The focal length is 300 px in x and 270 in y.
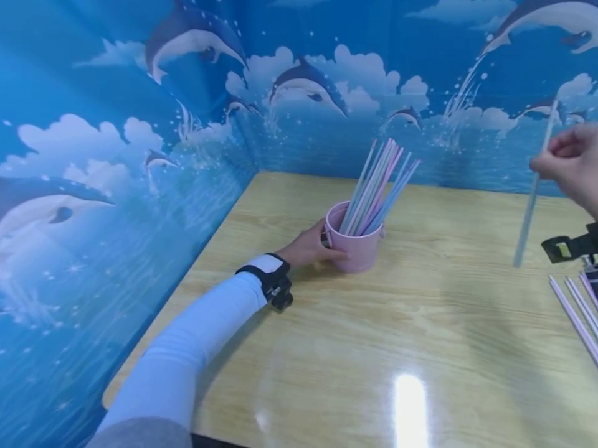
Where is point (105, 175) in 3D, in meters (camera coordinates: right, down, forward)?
(-0.272, -0.076, 0.452)

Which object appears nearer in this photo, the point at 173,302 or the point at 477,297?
the point at 477,297

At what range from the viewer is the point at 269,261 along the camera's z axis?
436 mm

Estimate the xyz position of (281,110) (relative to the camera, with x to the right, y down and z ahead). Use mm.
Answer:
(-34, -259, 613)

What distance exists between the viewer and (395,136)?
0.580m

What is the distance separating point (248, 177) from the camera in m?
0.755

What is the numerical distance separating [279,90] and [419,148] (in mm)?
304

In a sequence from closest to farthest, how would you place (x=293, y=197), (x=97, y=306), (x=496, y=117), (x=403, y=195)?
(x=97, y=306) < (x=496, y=117) < (x=403, y=195) < (x=293, y=197)

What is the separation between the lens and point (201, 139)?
22.93 inches

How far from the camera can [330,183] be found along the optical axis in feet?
2.594

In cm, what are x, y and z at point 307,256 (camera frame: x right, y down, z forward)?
(1.4, 5.8, 47.5)

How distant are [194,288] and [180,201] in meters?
0.178

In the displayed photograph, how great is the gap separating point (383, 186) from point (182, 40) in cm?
39.6

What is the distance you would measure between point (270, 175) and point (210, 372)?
516mm

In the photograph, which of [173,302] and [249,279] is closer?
[249,279]

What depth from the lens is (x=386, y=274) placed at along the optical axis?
20.41 inches

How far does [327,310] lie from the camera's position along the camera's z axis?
0.481m

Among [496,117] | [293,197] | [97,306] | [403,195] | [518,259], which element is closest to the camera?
[518,259]

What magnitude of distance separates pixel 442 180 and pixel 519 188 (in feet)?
0.580

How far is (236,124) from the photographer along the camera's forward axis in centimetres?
65.0

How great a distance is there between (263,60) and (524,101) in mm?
445

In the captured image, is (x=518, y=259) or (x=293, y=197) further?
(x=293, y=197)

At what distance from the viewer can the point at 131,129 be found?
0.478 m
